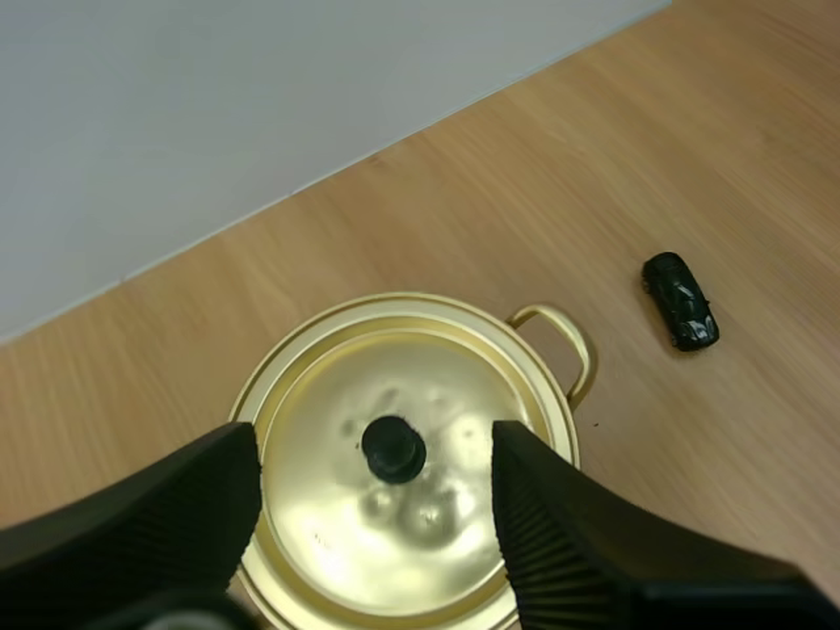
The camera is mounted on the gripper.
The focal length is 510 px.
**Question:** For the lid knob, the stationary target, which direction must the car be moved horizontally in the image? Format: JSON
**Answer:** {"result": "left"}

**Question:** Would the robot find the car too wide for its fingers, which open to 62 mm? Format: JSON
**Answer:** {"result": false}

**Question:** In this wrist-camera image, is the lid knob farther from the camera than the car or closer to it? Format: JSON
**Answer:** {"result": "closer"}

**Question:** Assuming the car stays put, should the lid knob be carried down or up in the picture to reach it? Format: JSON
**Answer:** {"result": "up"}

